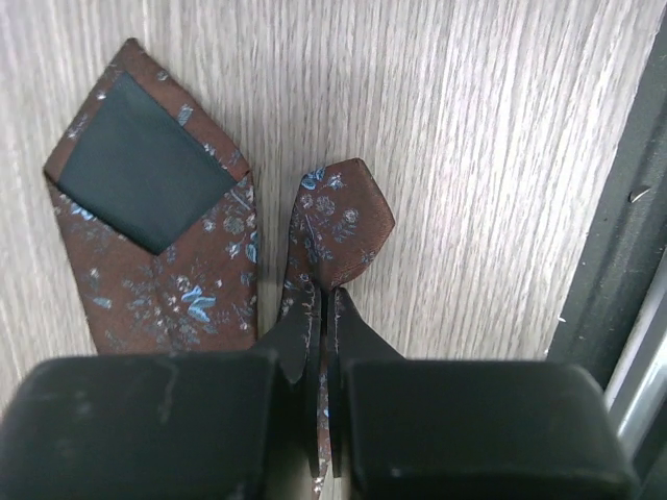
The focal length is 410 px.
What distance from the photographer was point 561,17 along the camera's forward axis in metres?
0.12

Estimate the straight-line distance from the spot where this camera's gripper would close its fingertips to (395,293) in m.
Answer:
0.03

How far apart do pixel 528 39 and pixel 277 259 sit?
0.11 m

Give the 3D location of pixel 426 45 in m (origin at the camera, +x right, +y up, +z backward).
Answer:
(0.028, 0.063, -0.124)

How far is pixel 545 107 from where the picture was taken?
0.13 m

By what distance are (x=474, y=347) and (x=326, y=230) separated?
77mm

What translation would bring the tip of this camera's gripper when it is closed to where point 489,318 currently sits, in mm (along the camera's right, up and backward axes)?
(61, -8, -5)

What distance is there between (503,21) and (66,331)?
0.20 m

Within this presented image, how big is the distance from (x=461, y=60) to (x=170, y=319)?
0.14 m

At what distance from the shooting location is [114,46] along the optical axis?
0.431 ft

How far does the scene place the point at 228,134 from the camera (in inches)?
5.43

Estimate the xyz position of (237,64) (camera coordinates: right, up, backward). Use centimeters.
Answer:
(-3.1, 6.0, -13.0)

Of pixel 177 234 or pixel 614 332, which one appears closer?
pixel 177 234

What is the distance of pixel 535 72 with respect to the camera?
4.93 inches

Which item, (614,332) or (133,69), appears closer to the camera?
(133,69)

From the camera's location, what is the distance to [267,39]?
5.00 inches

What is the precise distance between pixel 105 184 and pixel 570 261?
16.7cm

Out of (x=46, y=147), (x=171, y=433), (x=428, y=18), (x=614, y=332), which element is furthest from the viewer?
(x=614, y=332)

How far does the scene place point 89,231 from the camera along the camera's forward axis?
0.15m

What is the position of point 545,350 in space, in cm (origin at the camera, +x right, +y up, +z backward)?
(8.2, -3.9, -15.8)

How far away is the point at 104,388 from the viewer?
3.3 centimetres

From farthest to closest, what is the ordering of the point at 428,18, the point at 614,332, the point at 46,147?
1. the point at 614,332
2. the point at 46,147
3. the point at 428,18

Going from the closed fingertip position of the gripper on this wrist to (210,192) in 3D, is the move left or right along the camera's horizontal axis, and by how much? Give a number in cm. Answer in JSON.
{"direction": "left", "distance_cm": 4.0}

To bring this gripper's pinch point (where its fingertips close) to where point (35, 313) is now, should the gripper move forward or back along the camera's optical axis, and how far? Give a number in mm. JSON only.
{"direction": "forward", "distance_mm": 20}

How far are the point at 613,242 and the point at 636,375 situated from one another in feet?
0.19

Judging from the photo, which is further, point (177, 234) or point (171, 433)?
point (177, 234)

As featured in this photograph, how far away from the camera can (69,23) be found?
0.13m
